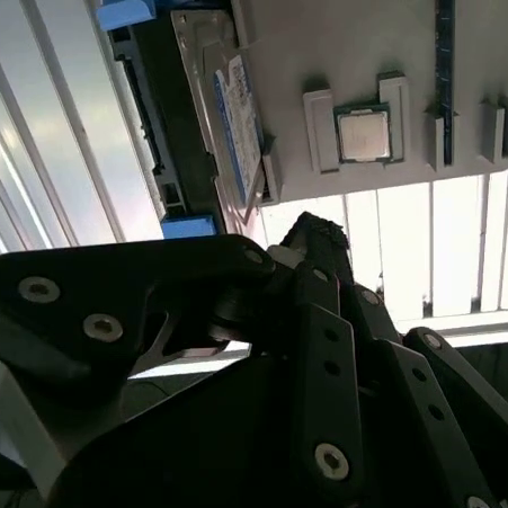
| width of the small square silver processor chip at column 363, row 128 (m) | 0.032 |
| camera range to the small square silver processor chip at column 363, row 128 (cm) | 28.7 |
